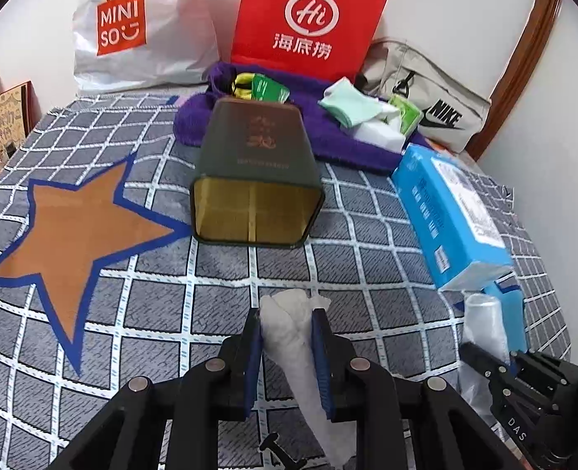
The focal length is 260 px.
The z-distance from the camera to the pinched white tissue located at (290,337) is 0.113 meters.
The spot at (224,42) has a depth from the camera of 0.350 meters.
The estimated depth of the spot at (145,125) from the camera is 0.247 meters.
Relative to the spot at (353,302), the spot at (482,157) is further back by 0.439 meters.
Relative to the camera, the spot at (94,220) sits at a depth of 0.157 meters.
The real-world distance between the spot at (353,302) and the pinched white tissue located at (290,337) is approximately 0.078 meters.
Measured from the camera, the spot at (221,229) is 0.168 meters away.
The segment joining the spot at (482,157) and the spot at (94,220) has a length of 0.927 meters.
